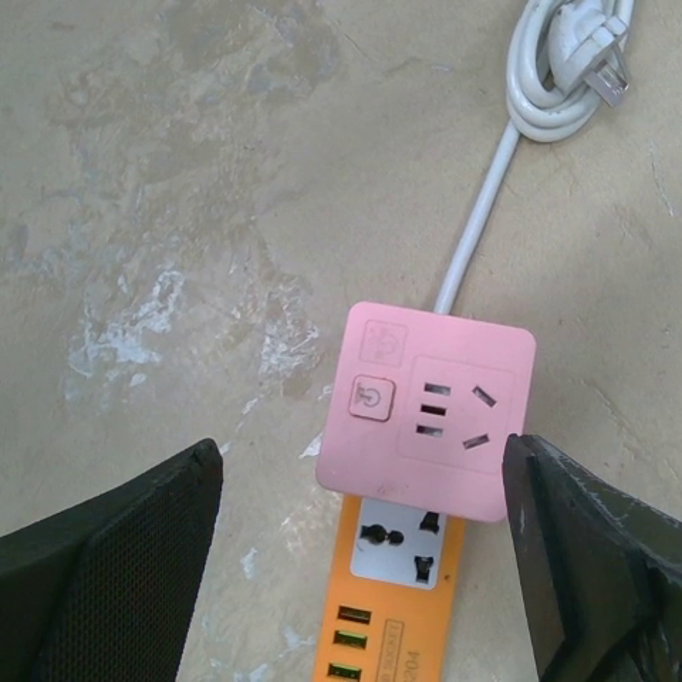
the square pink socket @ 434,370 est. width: 0.057 m.
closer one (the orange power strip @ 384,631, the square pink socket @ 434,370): The square pink socket.
